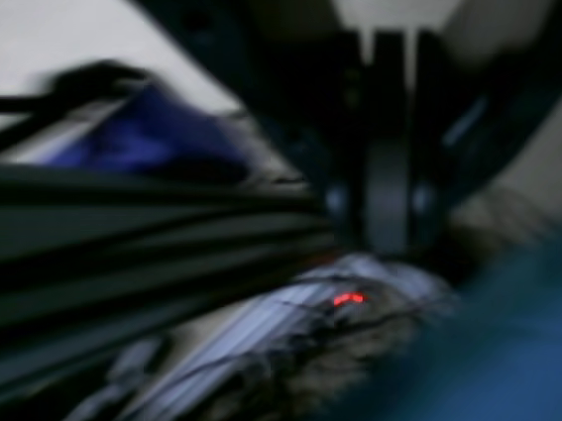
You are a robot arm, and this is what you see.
From this vantage point, how far off is the spot at (55, 41)? The z-distance from the camera to the spot at (55, 41) is 1.086 m.
depth check: the spot at (92, 12) vs the spot at (502, 347), which is farther Out of the spot at (92, 12) and the spot at (502, 347), the one further from the camera is the spot at (92, 12).
What's the distance between the spot at (55, 41) and the spot at (502, 347)? As the crow flies, the spot at (55, 41) to the spot at (502, 347) is 1.120 m.
From the camera, how far is the spot at (536, 282)? The camera is separated from the spot at (536, 282) by 0.140 m.
Depth of the spot at (560, 274) from the viewer? The range from the camera to the spot at (560, 274) is 0.137 m.
distance from the spot at (560, 274) to the spot at (536, 282)? The estimated distance from the spot at (536, 282) to the spot at (560, 274) is 0.007 m.
Compute the depth of the spot at (529, 281) in camera coordinates. The photo places the spot at (529, 281) at a depth of 0.141 m.
What's the distance from my viewpoint to the spot at (521, 363)? In this image, the depth of the spot at (521, 363) is roughly 0.140 m.
